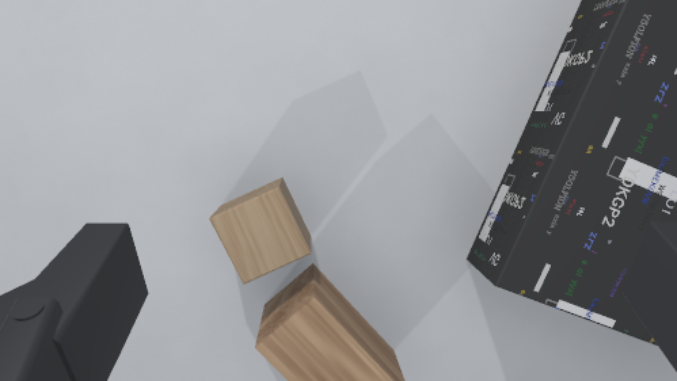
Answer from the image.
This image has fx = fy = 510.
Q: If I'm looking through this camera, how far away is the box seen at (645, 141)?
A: ~20.9 cm.
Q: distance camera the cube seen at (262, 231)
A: ~21.5 cm.
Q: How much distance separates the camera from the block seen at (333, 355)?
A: ~21.0 cm.
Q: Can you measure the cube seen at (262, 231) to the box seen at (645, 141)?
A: ~16.4 cm.
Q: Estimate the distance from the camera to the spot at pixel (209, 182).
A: ~24.3 cm.
